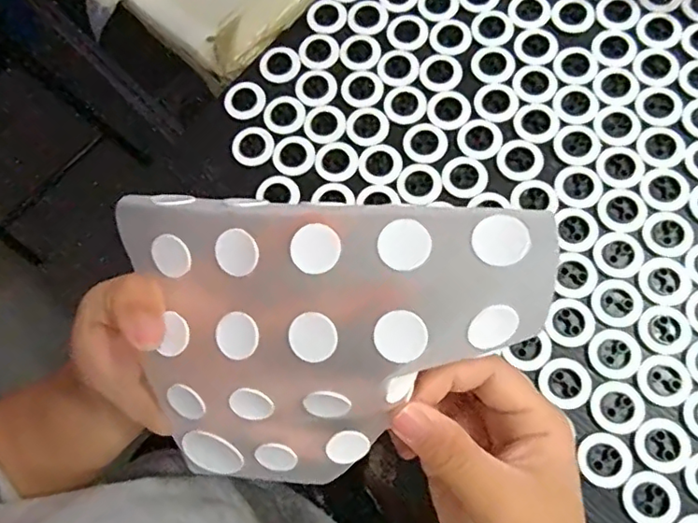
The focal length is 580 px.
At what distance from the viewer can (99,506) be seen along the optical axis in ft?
0.918

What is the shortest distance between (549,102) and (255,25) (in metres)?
0.211

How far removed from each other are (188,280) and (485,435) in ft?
0.474

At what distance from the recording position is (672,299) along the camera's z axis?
0.350 meters

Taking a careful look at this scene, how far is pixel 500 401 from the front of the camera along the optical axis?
23.8cm

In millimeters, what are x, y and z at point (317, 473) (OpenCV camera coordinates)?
(-14, 90, 244)

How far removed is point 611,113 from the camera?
0.384 metres

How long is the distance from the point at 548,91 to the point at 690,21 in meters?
0.108

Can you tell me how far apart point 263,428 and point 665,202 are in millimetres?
284

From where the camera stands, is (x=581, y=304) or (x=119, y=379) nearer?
(x=119, y=379)

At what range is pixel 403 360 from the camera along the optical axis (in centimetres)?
19.8

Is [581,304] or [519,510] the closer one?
[519,510]

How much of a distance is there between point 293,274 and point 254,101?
22.9 centimetres

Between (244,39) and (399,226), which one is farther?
(244,39)

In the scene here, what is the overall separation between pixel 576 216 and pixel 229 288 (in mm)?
240

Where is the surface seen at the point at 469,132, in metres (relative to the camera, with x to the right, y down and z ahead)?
(0.078, -0.085, 0.384)

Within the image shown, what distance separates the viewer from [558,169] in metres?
0.375

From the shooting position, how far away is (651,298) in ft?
1.151

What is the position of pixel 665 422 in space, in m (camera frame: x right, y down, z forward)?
(0.174, 0.089, 0.332)

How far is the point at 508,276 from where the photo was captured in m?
0.190

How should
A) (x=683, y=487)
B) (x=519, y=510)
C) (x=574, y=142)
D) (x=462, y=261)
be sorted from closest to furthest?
(x=462, y=261)
(x=519, y=510)
(x=683, y=487)
(x=574, y=142)

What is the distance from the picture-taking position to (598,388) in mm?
338

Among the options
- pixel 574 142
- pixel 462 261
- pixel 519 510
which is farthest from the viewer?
pixel 574 142
